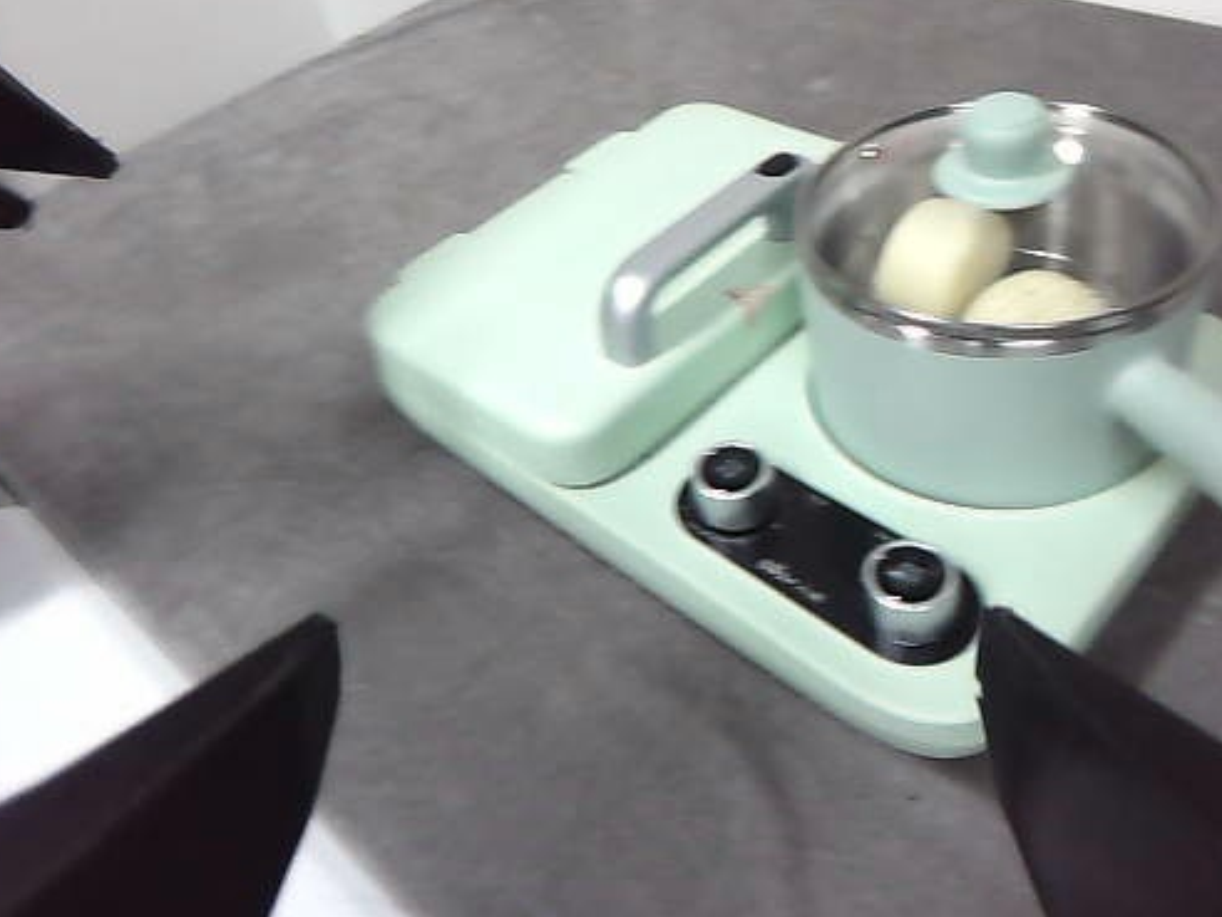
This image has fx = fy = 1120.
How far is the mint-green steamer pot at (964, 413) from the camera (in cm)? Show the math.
Physical size ≈ 15.2 cm
Edges: (983, 506), (1049, 106)
Apparent size = √((1049 - 983)² + (506 - 106)²) = 405 px
Depth = focal length · physical size / apparent size = 1120 · 15.2 / 405 = 42.0 cm
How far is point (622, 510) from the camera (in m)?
0.469
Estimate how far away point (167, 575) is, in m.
0.557
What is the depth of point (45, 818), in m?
0.081
